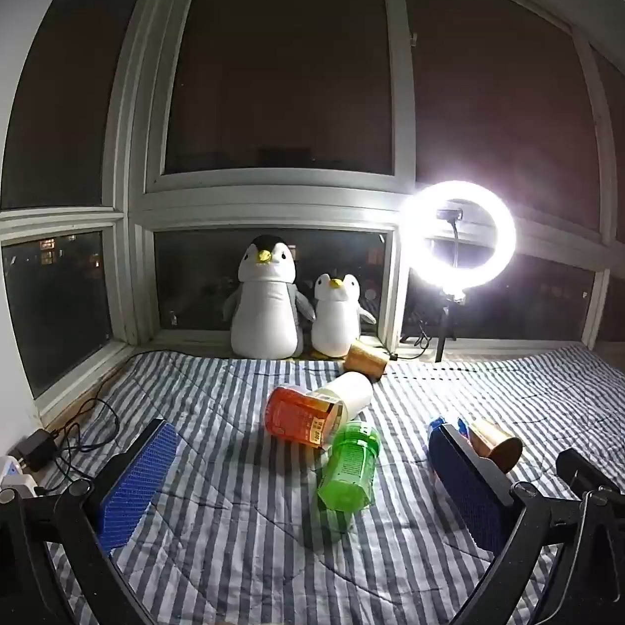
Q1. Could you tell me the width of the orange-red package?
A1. ~9.9 centimeters

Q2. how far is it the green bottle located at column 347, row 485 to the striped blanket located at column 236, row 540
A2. ~14.2 centimeters

